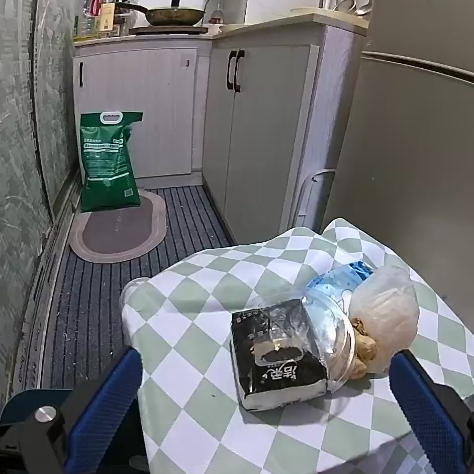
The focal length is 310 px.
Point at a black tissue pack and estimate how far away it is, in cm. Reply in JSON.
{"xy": [279, 358], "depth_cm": 17.7}
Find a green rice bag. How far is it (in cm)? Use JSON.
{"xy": [109, 162], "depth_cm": 111.8}
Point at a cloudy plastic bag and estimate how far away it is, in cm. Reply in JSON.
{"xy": [387, 312], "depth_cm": 21.0}
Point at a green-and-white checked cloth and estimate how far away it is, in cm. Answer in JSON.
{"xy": [216, 413], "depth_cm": 17.6}
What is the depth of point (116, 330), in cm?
73.4
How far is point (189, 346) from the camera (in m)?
0.213
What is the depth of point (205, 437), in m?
0.160
